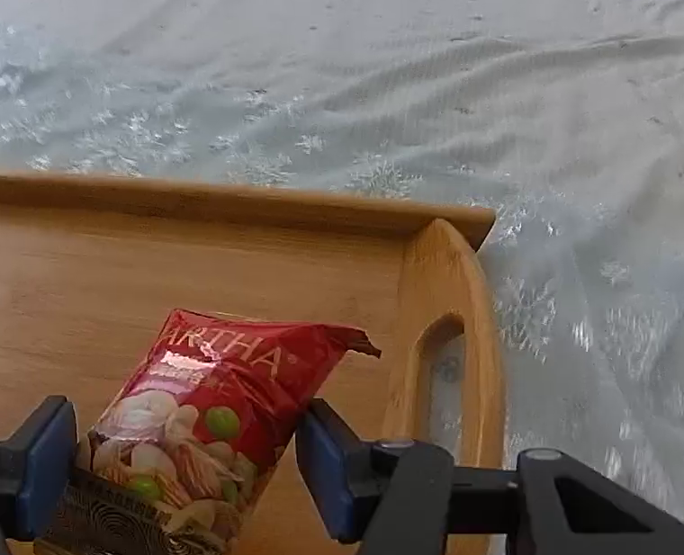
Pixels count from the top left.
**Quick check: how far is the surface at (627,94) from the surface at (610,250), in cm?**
~22.8 cm

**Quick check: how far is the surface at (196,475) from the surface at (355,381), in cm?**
~13.7 cm

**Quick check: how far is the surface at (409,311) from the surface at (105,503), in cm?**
~18.0 cm

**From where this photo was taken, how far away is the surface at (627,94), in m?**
~0.488 m

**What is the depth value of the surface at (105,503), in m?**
~0.117 m

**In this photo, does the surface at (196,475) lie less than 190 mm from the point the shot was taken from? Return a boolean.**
True

